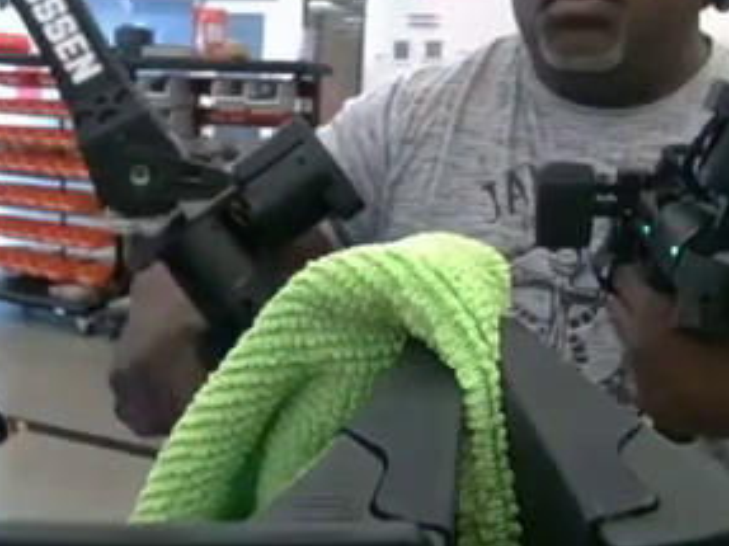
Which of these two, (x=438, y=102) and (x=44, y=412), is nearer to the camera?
(x=438, y=102)

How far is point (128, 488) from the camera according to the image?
7.816ft

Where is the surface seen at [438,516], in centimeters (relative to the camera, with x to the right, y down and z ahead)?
(0.5, 1.8, 6.1)

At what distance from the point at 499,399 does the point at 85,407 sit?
3011 millimetres

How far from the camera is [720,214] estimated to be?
1.129ft

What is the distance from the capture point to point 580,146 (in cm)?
57.0

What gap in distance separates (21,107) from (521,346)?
4.407 meters

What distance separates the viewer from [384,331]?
0.104 m

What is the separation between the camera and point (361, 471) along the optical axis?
0.219 ft

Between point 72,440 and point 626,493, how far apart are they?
279.0 centimetres

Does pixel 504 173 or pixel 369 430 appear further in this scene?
pixel 504 173

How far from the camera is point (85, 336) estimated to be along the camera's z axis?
11.992 ft

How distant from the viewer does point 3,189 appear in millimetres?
4040

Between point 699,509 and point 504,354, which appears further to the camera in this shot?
point 504,354

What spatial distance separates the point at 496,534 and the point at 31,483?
251.3cm

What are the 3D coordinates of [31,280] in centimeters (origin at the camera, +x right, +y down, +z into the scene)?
(-158.2, 3.3, 393.8)

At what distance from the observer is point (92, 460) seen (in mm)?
2513

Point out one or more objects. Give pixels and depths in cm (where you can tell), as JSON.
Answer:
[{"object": "green towel", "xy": [351, 405]}, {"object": "person", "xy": [628, 140], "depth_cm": 56.2}]
